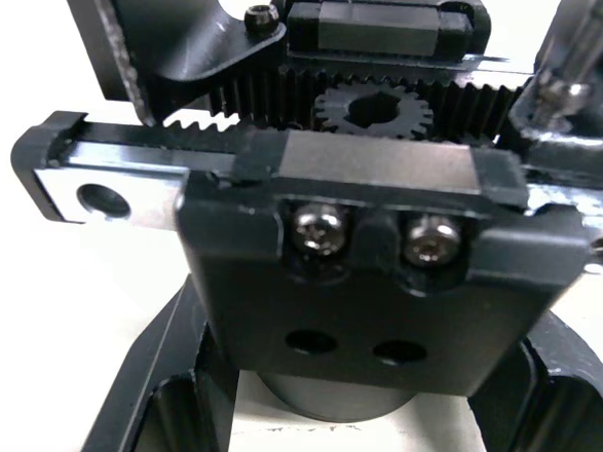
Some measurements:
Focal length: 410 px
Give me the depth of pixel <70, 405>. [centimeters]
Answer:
8.7 cm.
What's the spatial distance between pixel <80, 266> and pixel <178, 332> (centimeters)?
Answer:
6.3 cm.
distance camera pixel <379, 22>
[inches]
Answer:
2.4 in.
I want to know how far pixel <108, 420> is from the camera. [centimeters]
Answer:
5.2 cm.
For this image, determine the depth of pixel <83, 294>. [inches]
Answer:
4.1 in.
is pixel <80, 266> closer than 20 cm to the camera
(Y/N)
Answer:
Y.
